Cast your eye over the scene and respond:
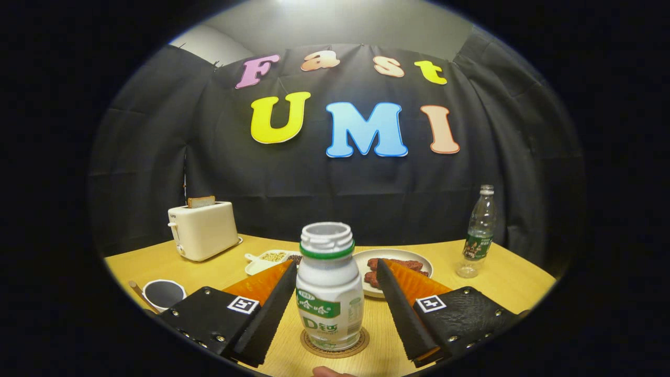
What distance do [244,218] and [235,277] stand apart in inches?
18.75

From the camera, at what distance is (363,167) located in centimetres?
67.0

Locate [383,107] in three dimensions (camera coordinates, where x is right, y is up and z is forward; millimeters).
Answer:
(203, 446, 643)

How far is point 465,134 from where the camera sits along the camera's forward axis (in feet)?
2.011

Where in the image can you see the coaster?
[336,353]

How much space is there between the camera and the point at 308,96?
664mm

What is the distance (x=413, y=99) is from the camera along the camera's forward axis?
0.628 meters

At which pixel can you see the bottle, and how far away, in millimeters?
(330, 293), 104 millimeters

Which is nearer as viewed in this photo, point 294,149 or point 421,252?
point 421,252

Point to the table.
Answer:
(518, 283)

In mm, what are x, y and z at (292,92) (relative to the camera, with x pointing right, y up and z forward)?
(-217, 571, 668)

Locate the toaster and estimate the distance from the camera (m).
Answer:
(203, 230), 0.362 m

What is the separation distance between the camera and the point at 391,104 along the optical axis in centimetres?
64.0

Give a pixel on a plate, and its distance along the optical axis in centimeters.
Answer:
(426, 268), 32.0 centimeters

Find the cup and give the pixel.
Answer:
(163, 293)

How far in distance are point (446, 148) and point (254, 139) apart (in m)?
0.878

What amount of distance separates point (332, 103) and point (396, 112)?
0.287 meters

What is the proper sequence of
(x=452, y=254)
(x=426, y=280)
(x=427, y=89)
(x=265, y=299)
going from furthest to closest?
1. (x=427, y=89)
2. (x=452, y=254)
3. (x=426, y=280)
4. (x=265, y=299)

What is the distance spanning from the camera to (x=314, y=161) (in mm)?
683

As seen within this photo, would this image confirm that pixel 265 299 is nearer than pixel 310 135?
Yes

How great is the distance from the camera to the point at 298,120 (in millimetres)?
675

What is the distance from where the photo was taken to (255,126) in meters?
0.689

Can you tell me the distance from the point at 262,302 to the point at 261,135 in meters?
0.787
